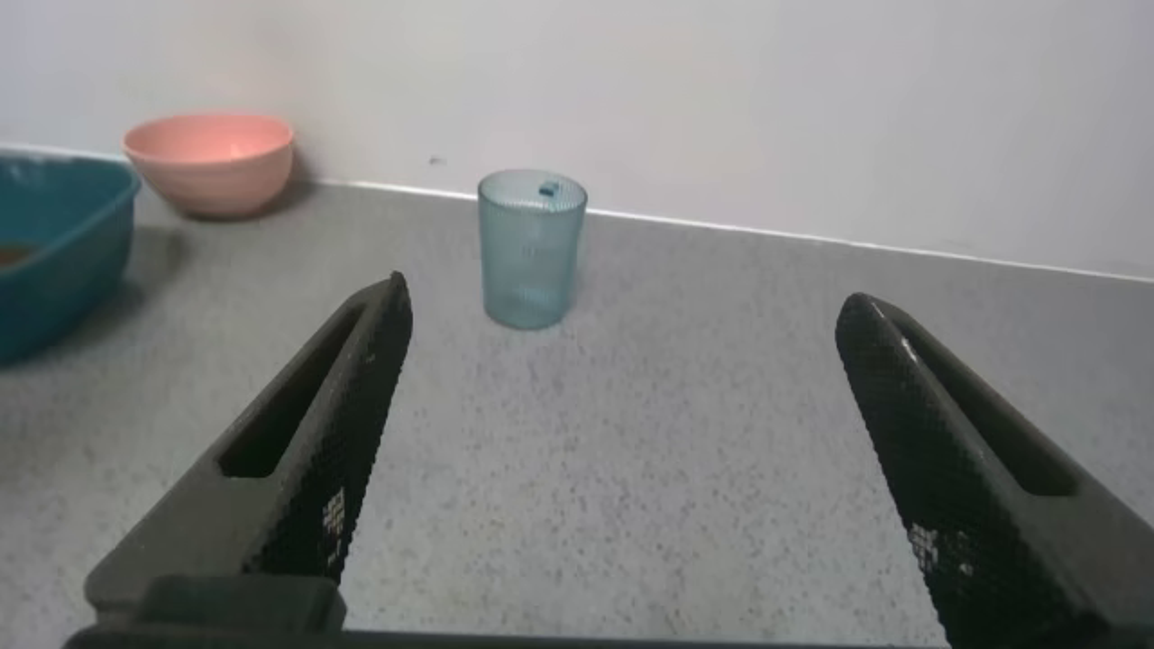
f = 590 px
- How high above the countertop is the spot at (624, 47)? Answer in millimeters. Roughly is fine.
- roughly 181 mm
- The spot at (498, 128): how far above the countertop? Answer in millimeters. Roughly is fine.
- roughly 83 mm
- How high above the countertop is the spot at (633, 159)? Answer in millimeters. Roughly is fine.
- roughly 67 mm
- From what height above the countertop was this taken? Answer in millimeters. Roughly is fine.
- roughly 288 mm
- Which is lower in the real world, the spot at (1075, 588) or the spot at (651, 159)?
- the spot at (651, 159)
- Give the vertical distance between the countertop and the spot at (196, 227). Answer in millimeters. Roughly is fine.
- roughly 0 mm
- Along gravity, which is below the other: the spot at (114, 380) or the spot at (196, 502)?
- the spot at (114, 380)
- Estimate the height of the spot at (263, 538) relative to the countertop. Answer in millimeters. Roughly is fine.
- roughly 226 mm
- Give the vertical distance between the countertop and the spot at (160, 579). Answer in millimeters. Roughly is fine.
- roughly 226 mm
